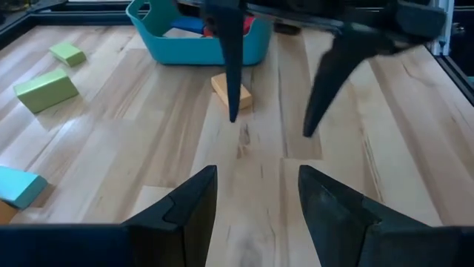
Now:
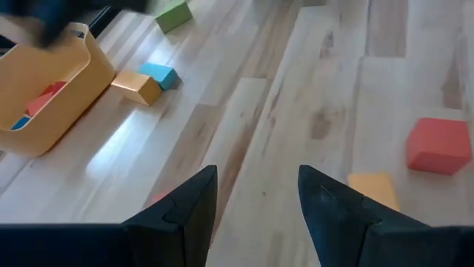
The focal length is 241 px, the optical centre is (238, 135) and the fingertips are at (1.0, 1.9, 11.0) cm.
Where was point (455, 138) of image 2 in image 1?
out of view
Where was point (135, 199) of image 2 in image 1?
out of view
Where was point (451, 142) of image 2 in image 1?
out of view
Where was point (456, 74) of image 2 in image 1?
[371, 180]
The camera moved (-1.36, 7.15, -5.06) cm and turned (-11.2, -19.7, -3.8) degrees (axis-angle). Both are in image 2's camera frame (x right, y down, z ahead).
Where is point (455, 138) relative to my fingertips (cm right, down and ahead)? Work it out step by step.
Same point in image 1: out of view, so can't triangulate
Depth ≈ 16.7 cm
Right of the camera ≈ 15.2 cm
Down from the camera ≈ 0.2 cm
Offset = (right, down, depth) - fingertips = (15.2, 0.2, 16.7) - (1.0, 1.9, 11.0) = (14.2, -1.7, 5.7) cm
Between the fingers? no
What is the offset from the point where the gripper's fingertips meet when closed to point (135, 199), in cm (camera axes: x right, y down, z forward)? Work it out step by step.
Same point in image 1: out of view, so can't triangulate
Depth ≈ 25.4 cm
Right of the camera = (x - centre x) × depth / focal length = (135 - 238) × 25.4 / 241 = -10.9 cm
Down from the camera = (y - centre y) × depth / focal length = (199 - 135) × 25.4 / 241 = 6.7 cm
Offset = (right, down, depth) - fingertips = (-10.9, 6.7, 25.4) - (1.0, 1.9, 11.0) = (-11.9, 4.8, 14.4) cm
Between the fingers? no
